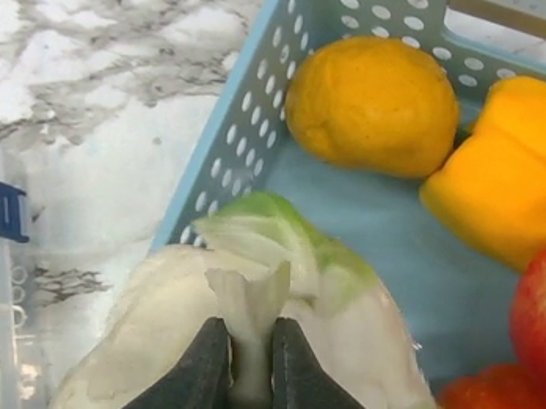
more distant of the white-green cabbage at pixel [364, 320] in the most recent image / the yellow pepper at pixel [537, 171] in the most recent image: The yellow pepper
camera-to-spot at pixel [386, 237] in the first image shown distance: 30.0 centimeters
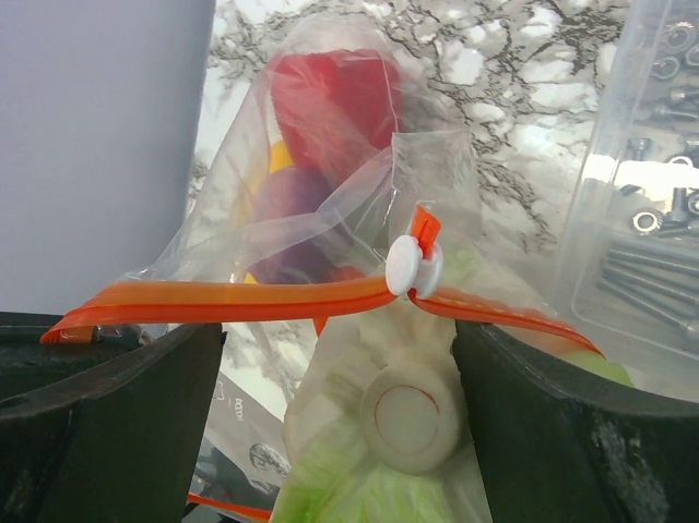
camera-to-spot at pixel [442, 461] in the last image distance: 11.2 centimeters
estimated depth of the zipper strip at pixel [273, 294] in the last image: 10.9 centimeters
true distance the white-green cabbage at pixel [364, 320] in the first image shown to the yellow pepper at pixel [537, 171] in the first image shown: 11.2 centimeters
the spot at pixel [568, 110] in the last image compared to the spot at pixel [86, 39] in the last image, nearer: The spot at pixel [568, 110] in the last image
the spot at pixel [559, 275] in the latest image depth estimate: 22.8 centimeters
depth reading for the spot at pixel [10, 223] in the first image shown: 29.6 centimeters
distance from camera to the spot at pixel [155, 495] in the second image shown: 9.8 centimeters
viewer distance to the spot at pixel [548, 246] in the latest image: 23.1 centimeters
